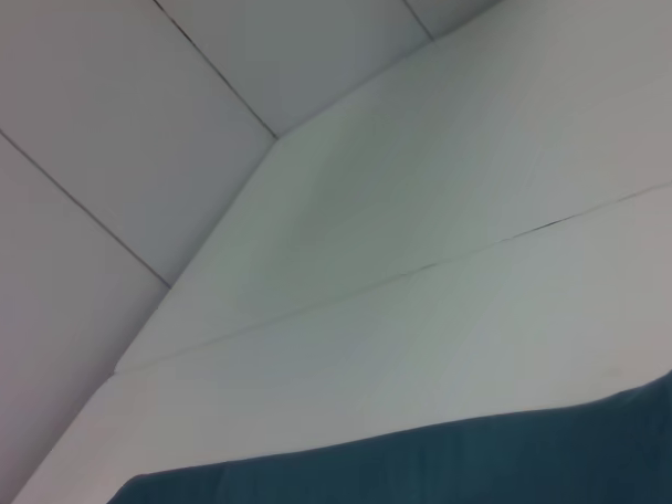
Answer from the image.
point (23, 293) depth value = 97.1 centimeters
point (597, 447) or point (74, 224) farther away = point (74, 224)
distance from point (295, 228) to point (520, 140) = 35.4 centimeters
